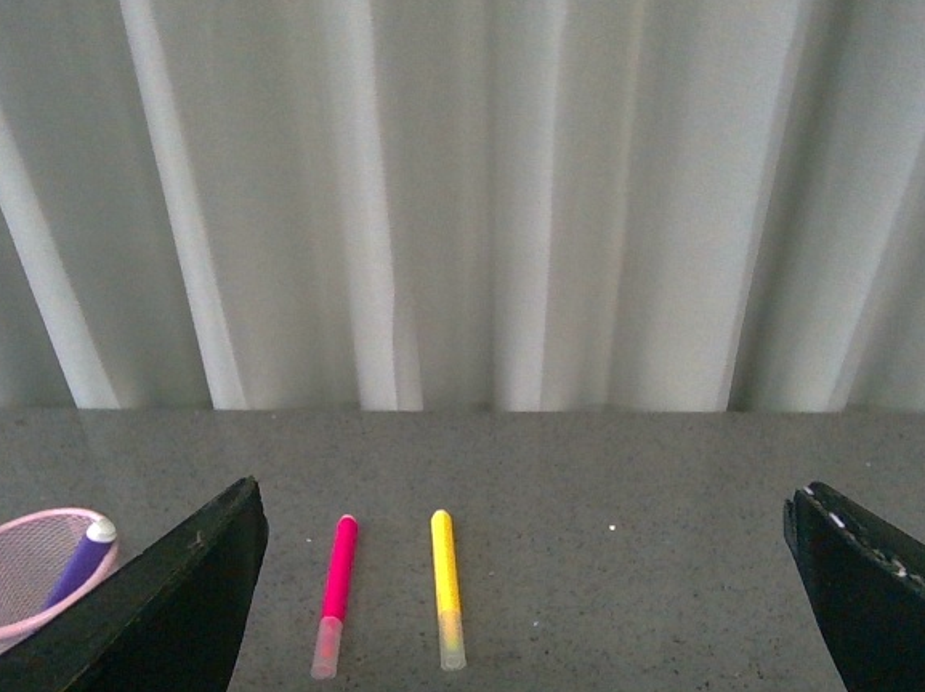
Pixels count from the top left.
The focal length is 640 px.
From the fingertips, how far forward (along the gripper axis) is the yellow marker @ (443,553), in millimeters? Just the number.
261
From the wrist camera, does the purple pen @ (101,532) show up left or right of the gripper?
left
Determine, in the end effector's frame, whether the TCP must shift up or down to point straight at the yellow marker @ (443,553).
down
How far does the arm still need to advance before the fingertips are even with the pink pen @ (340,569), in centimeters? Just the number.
25
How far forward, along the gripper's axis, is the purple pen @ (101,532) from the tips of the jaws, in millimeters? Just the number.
182
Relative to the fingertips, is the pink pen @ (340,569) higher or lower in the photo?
lower
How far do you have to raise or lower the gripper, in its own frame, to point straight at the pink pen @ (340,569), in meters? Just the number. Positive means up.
-0.29
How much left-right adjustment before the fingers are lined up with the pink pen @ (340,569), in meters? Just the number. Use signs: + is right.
-0.10
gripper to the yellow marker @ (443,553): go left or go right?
left
